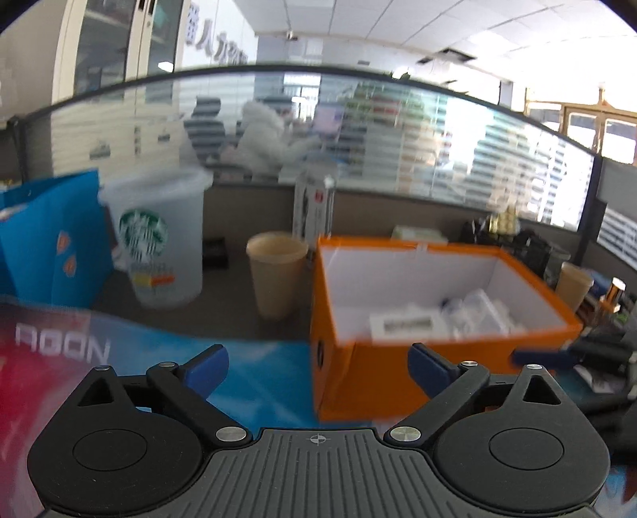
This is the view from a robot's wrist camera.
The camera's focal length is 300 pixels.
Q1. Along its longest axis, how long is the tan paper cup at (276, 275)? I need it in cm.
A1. Approx. 11.7 cm

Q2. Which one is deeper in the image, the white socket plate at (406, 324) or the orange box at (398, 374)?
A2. The white socket plate

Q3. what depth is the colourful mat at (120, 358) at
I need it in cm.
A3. Approx. 27.4 cm

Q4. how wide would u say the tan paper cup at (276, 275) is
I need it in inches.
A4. Approx. 2.4 in

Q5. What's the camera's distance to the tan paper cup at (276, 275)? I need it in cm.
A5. Approx. 34.6 cm

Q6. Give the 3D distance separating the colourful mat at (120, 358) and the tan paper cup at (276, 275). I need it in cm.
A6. Approx. 21.4 cm

